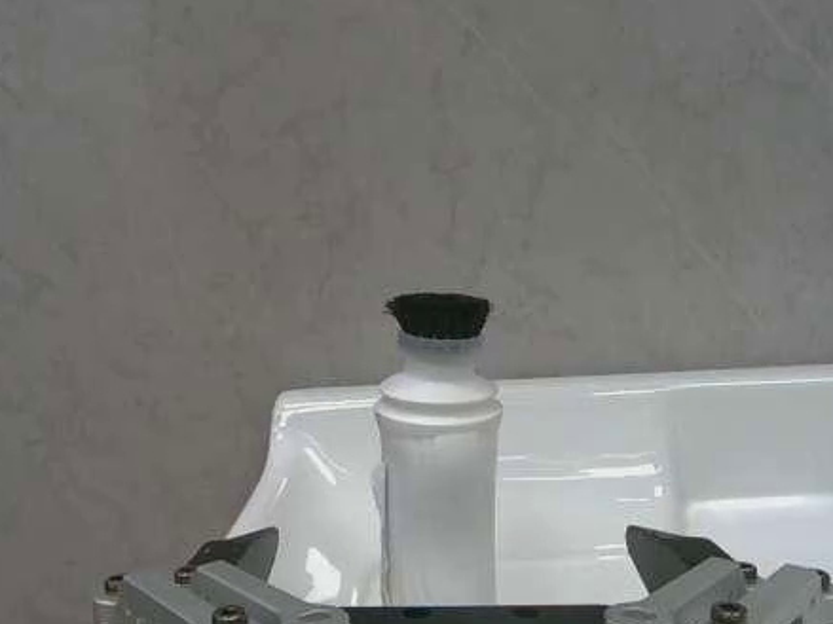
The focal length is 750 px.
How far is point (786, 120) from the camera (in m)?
0.388
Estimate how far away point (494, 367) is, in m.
0.428
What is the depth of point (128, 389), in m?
0.442
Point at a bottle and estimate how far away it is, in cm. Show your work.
Location: (443, 463)
Edges: (382, 448), (496, 448)
Apparent size = 496 - 382 = 114 px
True size ≈ 3.5 cm
Distance = focal length · true size / apparent size = 750 · 3.5 / 114 = 23.0 cm
